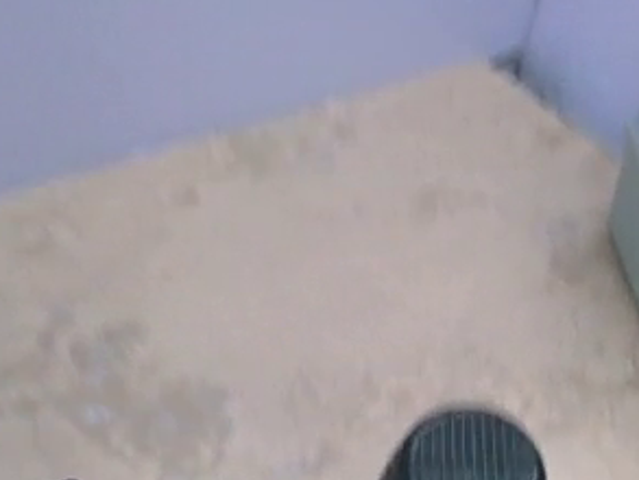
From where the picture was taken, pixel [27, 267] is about 724 millimeters away.
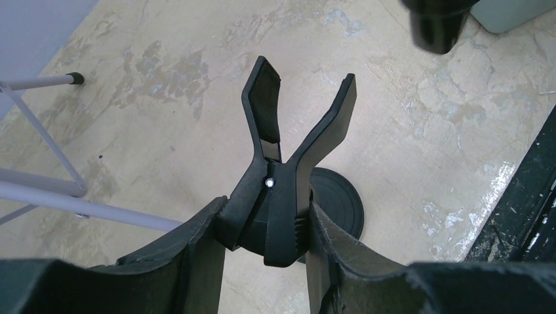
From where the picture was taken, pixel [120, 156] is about 419 millimeters away.
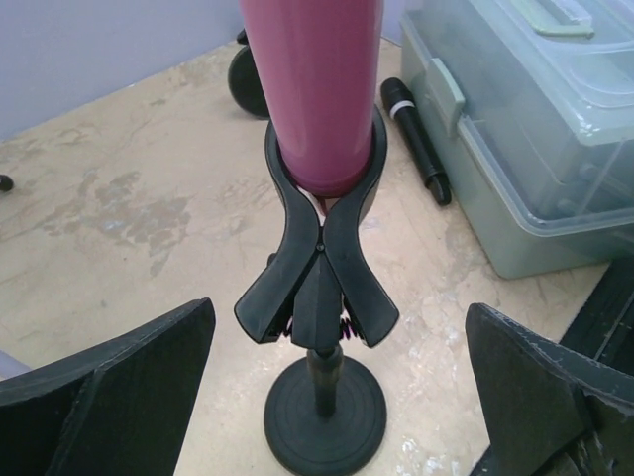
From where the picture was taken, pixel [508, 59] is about 388 millimeters away.
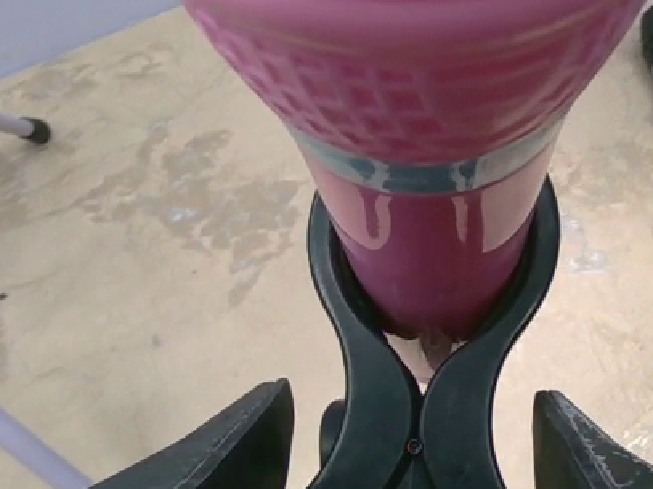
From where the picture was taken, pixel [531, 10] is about 50 millimeters away.
